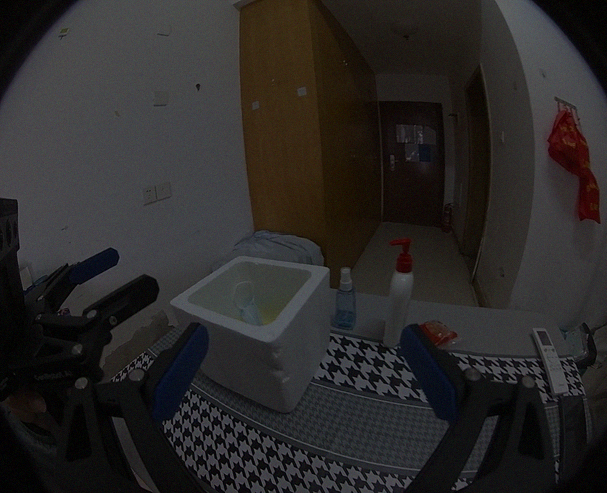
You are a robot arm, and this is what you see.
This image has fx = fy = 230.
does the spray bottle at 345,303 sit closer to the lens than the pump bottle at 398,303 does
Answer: No.
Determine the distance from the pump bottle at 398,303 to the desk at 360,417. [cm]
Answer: 18.7 cm.
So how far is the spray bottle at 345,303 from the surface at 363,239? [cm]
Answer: 225.5 cm.
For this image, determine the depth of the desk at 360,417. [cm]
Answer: 26.6 cm.
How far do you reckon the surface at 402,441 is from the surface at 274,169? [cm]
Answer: 155.5 cm.
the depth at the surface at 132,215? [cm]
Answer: 88.3 cm.
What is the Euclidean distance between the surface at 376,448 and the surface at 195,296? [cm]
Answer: 33.2 cm.
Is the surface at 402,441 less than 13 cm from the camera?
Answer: No.
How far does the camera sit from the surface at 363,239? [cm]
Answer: 258.4 cm.
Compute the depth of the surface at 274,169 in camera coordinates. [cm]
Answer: 148.0 cm.
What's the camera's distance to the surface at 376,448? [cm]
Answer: 21.5 cm.
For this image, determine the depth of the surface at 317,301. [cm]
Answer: 31.4 cm.
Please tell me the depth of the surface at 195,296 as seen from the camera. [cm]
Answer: 31.3 cm.
